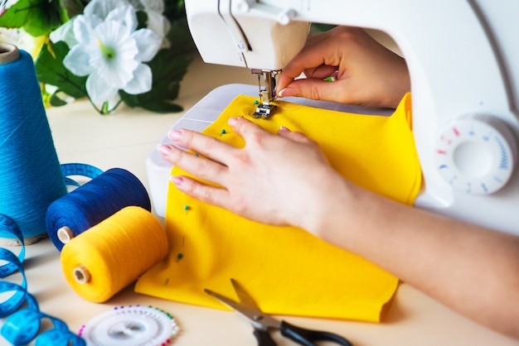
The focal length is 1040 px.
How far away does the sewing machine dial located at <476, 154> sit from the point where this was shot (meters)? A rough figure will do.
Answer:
0.84 meters
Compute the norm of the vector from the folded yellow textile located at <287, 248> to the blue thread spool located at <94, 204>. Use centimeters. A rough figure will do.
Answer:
18 centimeters
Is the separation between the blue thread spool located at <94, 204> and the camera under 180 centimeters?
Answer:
Yep
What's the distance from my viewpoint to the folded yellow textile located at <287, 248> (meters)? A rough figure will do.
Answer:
0.89 meters
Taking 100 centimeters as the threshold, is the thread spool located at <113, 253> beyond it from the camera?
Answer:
Nope
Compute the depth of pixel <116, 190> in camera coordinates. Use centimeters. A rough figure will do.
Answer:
94 centimeters
